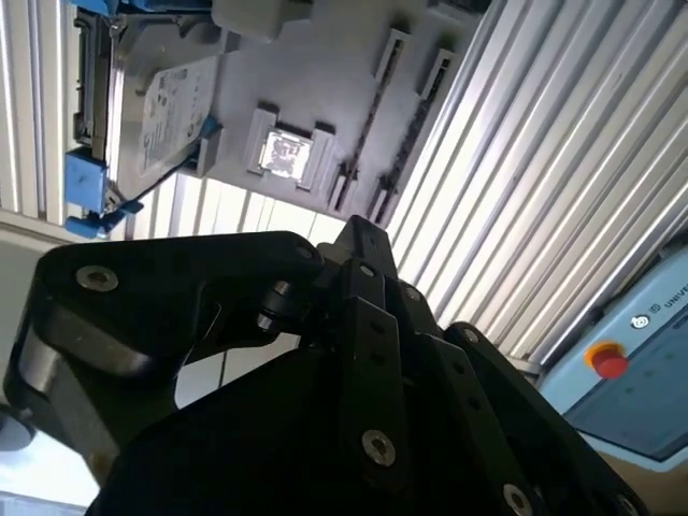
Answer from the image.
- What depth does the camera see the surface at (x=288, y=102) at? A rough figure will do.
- 328 millimetres.
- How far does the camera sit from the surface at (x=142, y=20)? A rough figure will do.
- 190 millimetres.
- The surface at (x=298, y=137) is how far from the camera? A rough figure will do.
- 333 millimetres.
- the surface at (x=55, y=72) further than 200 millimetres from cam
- Yep.
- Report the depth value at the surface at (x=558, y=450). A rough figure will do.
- 87 millimetres.
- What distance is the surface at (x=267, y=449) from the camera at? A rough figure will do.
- 64 millimetres.
